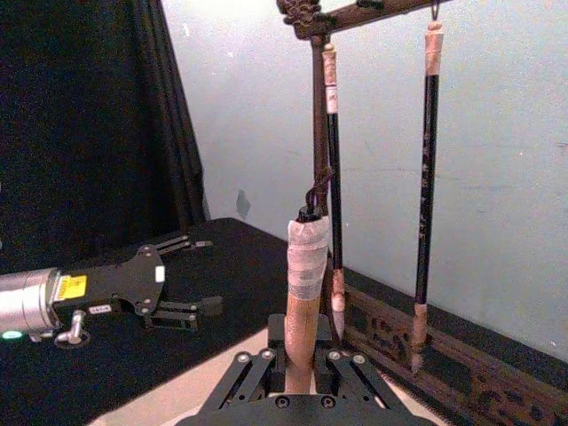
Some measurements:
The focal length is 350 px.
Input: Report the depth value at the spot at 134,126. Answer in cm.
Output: 86.8
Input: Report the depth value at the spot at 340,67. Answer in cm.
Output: 48.4
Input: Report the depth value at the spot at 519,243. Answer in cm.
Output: 36.1
